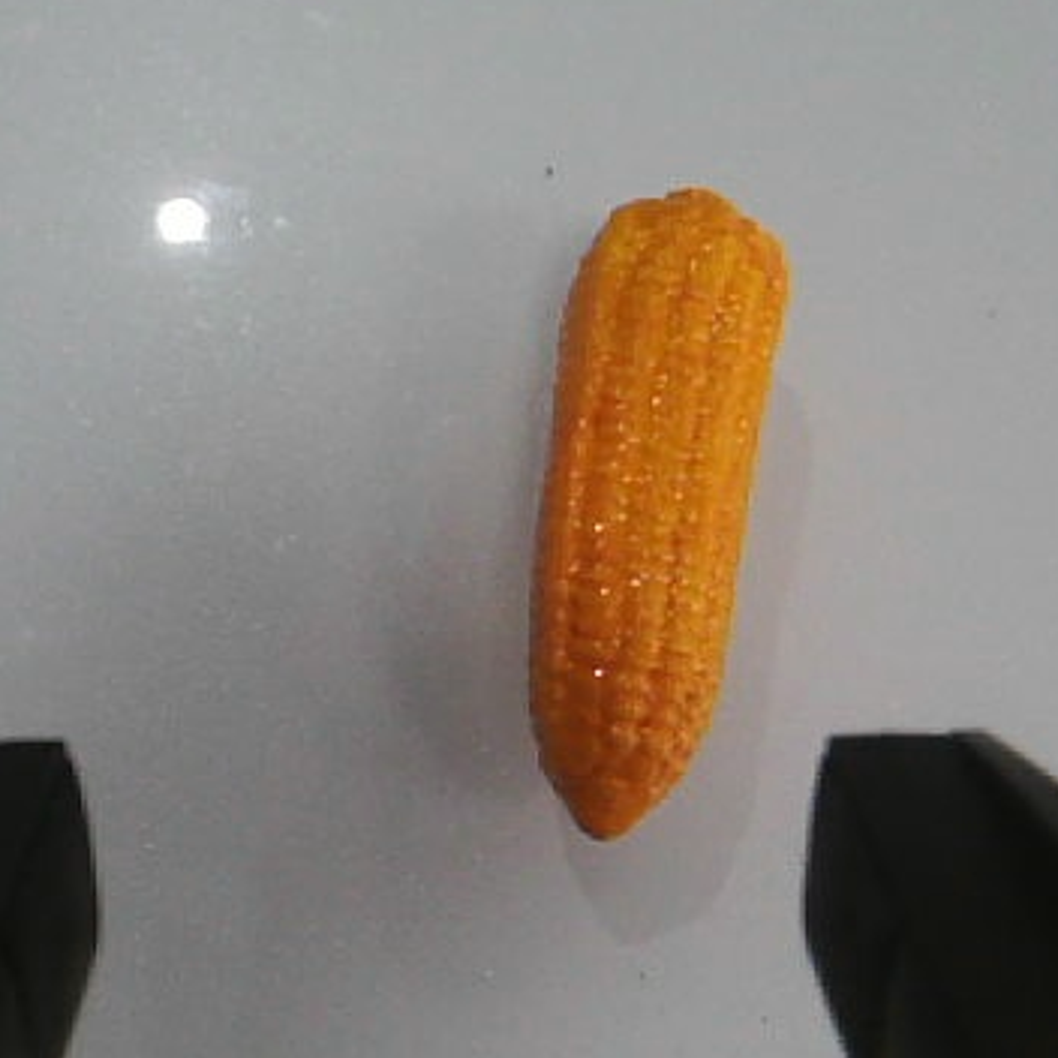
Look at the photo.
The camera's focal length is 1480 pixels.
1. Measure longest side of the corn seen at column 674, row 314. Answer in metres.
About 0.135 metres.
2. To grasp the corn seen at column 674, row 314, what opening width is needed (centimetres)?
The corn seen at column 674, row 314: about 4.0 centimetres.
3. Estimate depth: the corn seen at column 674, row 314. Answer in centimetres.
Around 30.4 centimetres.
